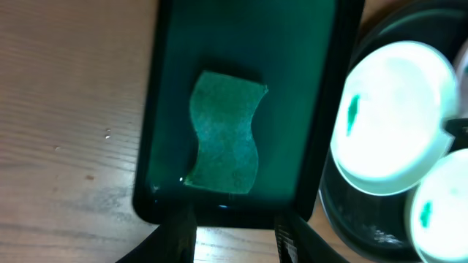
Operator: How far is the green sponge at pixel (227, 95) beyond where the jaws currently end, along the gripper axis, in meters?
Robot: 0.148 meters
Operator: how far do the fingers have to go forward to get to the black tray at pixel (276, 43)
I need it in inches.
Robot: 7.9 inches
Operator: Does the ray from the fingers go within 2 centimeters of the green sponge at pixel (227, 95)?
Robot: yes
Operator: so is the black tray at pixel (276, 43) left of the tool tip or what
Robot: no
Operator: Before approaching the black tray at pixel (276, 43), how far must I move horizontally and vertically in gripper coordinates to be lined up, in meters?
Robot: 0.044 meters right and 0.045 meters up
